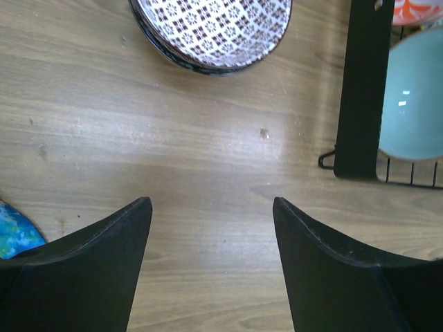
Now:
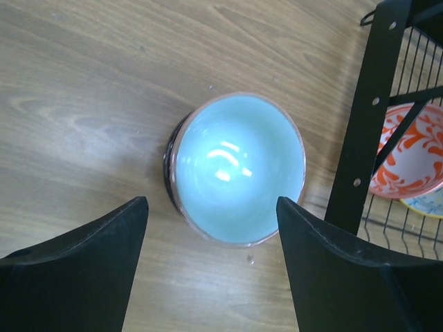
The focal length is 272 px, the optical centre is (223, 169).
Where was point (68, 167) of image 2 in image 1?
[25, 38]
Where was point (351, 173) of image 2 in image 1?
[369, 0]
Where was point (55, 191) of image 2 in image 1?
[16, 67]
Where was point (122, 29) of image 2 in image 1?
out of view
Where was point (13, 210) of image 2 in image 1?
out of view
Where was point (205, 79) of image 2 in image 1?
out of view
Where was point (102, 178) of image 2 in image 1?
[69, 49]
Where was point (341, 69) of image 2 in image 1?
out of view
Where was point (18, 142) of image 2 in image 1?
out of view
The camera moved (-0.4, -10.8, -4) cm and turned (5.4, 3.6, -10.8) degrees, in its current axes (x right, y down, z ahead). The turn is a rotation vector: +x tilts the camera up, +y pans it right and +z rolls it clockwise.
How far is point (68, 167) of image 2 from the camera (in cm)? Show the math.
Same point in image 1: (25, 38)
Lens distortion: small
With the camera's turn undone = (25, 38) rotated by (-5.4, -3.6, 10.8) degrees = (34, 27)
Disparity in y = 27 - 167 = -140 px
Pixels from centre = 27 - 169 = -142 px
Depth = (focal length * move down - pixels from centre * move ahead) / disparity = (272 * (-10.8) - (-142) * (-4)) / (-140) = (-2937.6 - 568) / (-140) = -3505.6 / (-140) = 25.0 cm
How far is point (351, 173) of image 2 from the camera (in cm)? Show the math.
Same point in image 1: (369, 0)
Lens distortion: small
With the camera's turn undone = (369, 0) rotated by (-5.4, -3.6, 10.8) degrees = (366, 64)
Disparity in y = 64 - 173 = -109 px
Pixels from centre = 64 - 169 = -105 px
Depth = (focal length * move down - pixels from centre * move ahead) / disparity = (272 * (-10.8) - (-105) * (-4)) / (-109) = (-2937.6 - 420) / (-109) = -3357.6 / (-109) = 30.8 cm
